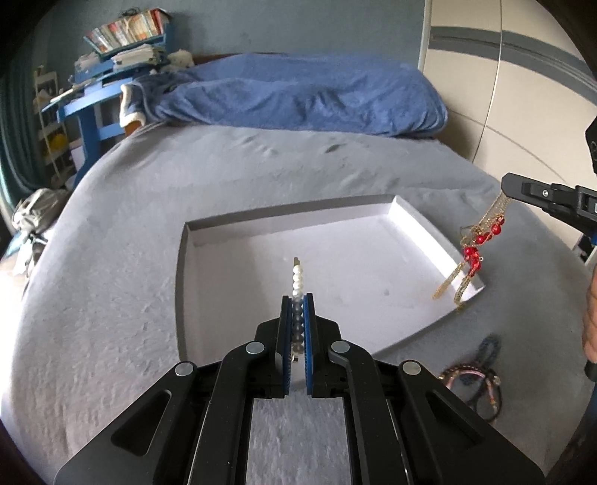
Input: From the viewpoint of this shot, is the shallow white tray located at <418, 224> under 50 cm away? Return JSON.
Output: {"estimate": true}
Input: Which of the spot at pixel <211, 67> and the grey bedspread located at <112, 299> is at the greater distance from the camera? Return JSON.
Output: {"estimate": "spot at pixel <211, 67>"}
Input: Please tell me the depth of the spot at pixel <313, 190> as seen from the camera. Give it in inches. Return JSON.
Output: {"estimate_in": 15.1}
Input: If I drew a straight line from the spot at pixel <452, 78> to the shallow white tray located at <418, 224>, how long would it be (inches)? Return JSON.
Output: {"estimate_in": 67.8}
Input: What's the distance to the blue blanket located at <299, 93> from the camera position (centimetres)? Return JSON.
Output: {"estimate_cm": 73.5}
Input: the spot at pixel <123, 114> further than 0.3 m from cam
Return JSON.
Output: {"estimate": true}
